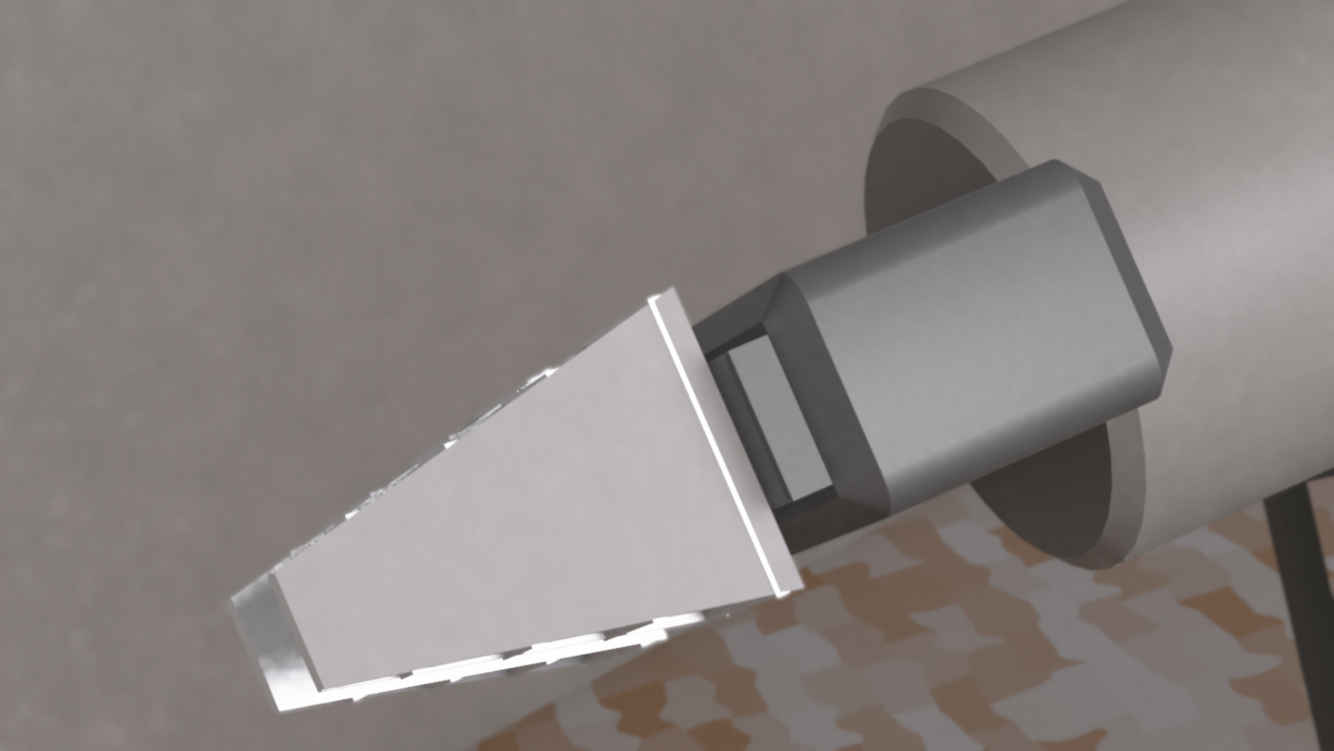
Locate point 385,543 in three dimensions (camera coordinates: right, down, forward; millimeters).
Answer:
(-32, 19, 480)

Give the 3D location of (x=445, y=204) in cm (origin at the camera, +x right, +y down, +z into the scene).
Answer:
(-21.1, -16.3, 397.4)

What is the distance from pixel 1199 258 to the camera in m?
0.503

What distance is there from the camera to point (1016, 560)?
13.546ft

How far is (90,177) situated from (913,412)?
3.300 meters

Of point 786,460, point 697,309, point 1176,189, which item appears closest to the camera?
point 786,460

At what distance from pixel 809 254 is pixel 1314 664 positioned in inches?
86.56

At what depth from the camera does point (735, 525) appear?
1.544 feet

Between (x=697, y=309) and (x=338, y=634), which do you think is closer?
(x=338, y=634)

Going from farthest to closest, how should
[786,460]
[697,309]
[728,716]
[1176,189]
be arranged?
[697,309]
[728,716]
[1176,189]
[786,460]

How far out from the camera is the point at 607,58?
4.099 m

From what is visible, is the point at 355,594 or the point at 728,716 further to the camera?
the point at 728,716

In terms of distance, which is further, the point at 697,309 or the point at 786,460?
the point at 697,309

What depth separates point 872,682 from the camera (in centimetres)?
388.8

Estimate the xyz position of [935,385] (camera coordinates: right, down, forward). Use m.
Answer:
(0.030, 0.001, 0.466)

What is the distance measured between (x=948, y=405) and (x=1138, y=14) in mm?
83

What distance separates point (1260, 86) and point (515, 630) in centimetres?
11.7

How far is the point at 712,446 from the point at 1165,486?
6.9cm

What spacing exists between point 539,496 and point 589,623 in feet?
0.051

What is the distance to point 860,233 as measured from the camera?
4326 mm

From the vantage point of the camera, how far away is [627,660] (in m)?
4.135

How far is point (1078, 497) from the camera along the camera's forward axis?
1.709 feet

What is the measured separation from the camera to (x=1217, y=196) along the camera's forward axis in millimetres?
505
